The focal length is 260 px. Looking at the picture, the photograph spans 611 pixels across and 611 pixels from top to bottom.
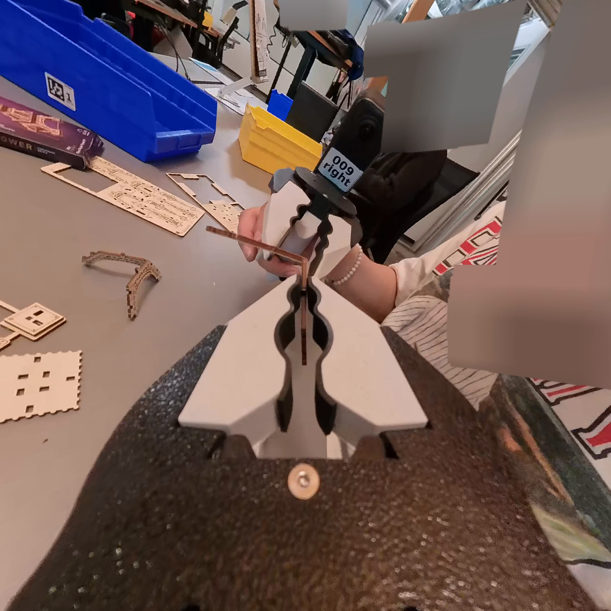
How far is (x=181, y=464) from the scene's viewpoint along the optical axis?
0.056 m

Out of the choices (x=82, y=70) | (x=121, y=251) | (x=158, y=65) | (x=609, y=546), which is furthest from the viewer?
(x=158, y=65)

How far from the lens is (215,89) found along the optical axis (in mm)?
1073

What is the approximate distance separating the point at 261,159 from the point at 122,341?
63.7 centimetres

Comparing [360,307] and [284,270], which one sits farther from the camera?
[360,307]

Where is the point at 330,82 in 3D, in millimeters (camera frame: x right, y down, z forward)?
(426, -3858, 4430)

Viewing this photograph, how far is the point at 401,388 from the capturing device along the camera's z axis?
0.073m

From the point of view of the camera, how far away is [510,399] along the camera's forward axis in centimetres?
21.5

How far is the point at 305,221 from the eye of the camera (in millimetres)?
246

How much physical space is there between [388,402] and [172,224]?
14.83 inches

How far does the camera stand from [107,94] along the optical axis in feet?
1.206

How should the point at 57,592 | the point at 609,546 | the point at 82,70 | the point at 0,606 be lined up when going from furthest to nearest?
the point at 82,70, the point at 609,546, the point at 0,606, the point at 57,592

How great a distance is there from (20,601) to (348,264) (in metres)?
0.345

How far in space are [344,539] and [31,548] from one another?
7.54 inches

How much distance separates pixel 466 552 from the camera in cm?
4.2

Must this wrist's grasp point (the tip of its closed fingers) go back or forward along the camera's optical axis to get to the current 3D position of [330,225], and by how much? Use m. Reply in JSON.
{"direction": "forward", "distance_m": 0.066}

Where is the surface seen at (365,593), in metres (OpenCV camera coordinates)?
(0.009, 0.042, 0.038)

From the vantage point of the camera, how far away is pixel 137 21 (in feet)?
9.069

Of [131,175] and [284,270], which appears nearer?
[284,270]

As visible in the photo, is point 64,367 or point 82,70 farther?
point 82,70

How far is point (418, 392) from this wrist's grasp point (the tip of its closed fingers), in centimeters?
9.5

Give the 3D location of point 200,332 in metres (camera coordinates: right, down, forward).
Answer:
(-0.109, 0.028, 0.266)

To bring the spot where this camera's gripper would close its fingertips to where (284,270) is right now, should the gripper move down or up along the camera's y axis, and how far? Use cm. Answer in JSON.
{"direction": "up", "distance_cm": 2.0}

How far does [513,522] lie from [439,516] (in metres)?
0.016

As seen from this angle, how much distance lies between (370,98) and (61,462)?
13.16 inches

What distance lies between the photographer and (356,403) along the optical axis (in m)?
0.069

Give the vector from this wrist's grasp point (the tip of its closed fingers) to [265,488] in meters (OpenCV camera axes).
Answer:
(-0.008, 0.049, -0.104)
